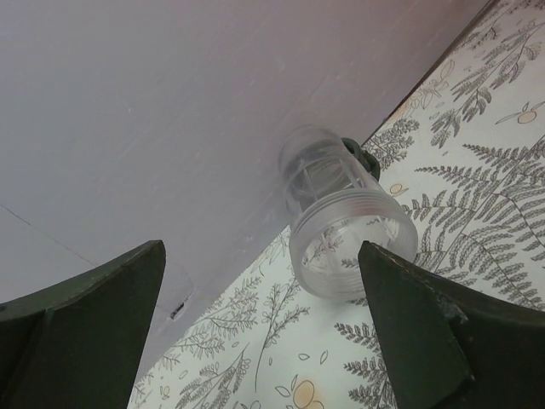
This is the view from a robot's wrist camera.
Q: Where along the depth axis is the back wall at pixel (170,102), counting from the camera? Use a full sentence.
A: The distance from the camera to the back wall at pixel (170,102) is 21.7 cm.
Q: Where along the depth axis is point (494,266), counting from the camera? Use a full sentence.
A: The distance from the camera to point (494,266) is 13.7 cm.
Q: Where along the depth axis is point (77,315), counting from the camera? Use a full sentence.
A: The distance from the camera to point (77,315) is 8.1 cm.
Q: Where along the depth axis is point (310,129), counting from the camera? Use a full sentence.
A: The distance from the camera to point (310,129) is 25.3 cm.
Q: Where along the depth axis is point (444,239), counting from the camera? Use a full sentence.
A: The distance from the camera to point (444,239) is 15.9 cm.
